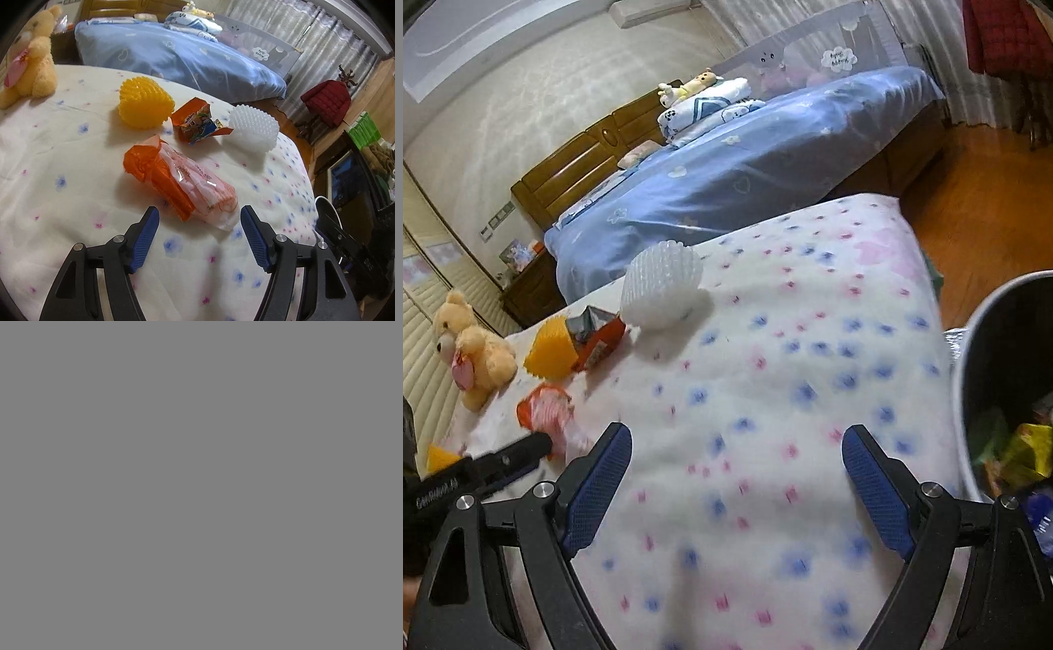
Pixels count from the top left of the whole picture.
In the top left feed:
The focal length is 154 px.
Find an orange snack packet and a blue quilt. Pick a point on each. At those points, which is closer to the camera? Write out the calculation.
Orange snack packet: at (198, 123), depth ~ 18.9 cm
Blue quilt: at (178, 54), depth ~ 36.1 cm
Depths: 18.9 < 36.1
Answer: orange snack packet
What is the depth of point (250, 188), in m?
0.20
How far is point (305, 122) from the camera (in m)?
1.94
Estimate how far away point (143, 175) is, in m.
0.12
